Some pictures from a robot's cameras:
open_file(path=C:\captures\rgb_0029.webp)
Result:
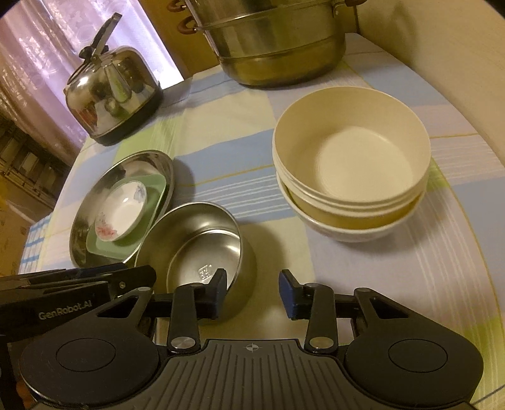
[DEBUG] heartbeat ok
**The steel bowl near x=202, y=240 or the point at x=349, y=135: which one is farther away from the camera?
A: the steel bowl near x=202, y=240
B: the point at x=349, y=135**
A

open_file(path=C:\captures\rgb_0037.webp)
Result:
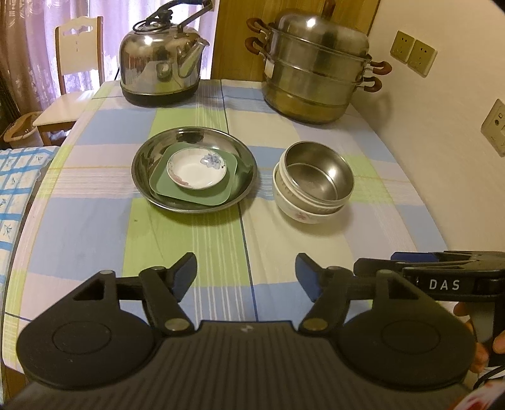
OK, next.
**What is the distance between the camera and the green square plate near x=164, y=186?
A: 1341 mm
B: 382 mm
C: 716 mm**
B

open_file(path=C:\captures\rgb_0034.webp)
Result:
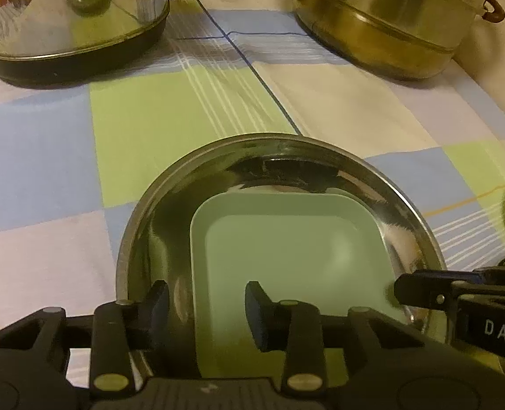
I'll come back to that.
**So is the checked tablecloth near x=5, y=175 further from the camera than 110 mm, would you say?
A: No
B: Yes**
B

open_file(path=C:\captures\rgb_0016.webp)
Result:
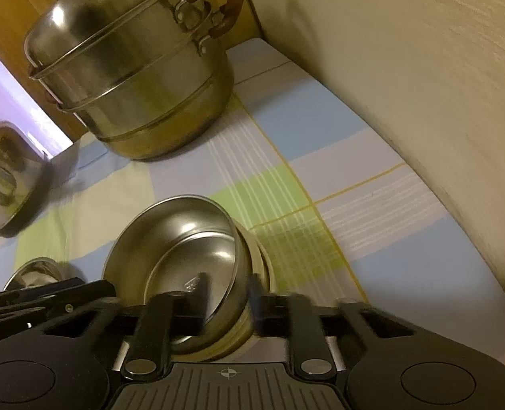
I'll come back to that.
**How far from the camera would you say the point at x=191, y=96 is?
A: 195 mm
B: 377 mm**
B

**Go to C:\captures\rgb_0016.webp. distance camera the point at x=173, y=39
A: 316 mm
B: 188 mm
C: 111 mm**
A

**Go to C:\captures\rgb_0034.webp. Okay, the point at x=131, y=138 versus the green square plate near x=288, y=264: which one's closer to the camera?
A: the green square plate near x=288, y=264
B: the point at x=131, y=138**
A

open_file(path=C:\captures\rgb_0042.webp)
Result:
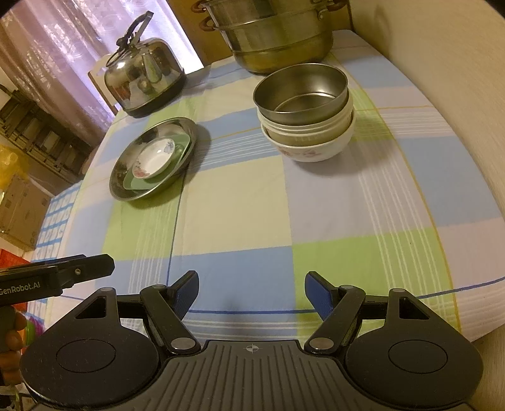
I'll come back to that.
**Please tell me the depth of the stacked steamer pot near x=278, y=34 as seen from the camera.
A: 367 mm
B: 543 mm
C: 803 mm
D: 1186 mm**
A

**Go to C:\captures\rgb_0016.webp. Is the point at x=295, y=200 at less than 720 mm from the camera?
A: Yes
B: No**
A

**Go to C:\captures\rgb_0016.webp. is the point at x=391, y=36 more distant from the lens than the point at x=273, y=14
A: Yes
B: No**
B

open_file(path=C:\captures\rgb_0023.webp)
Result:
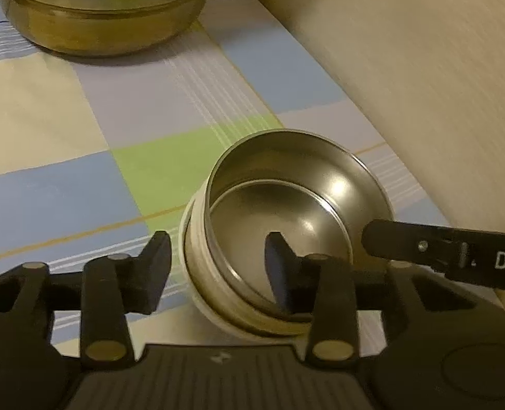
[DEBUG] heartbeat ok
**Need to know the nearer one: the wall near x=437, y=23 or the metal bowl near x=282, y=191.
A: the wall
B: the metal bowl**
B

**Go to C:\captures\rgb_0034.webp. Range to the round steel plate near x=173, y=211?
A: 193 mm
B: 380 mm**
A

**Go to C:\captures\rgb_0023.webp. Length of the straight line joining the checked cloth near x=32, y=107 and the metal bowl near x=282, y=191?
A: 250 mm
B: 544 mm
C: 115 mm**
A

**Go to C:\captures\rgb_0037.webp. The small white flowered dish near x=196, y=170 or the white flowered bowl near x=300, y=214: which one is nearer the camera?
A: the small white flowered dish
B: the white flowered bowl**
B

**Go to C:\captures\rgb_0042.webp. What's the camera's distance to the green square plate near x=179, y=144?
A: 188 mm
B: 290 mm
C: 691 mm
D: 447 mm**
D

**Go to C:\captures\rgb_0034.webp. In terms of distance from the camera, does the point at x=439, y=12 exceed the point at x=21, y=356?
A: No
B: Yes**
B

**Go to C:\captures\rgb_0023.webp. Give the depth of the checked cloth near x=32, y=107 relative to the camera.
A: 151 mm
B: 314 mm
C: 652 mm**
B

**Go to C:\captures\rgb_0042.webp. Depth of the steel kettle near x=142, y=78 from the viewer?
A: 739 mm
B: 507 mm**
B

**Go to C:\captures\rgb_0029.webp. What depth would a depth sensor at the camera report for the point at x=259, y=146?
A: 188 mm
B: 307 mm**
B

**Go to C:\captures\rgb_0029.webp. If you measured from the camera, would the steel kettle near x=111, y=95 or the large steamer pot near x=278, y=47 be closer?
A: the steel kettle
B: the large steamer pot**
B

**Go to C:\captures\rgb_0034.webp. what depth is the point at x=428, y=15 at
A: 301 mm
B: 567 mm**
A

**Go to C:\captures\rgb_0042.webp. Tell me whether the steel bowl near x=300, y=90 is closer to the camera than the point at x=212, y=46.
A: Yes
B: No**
A

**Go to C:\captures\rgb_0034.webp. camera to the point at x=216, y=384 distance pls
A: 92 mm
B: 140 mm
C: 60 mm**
C

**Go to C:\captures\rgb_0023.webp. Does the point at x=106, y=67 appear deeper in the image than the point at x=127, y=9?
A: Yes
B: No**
A

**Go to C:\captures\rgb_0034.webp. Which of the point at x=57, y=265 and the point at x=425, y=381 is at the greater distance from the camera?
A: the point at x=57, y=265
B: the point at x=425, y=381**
A

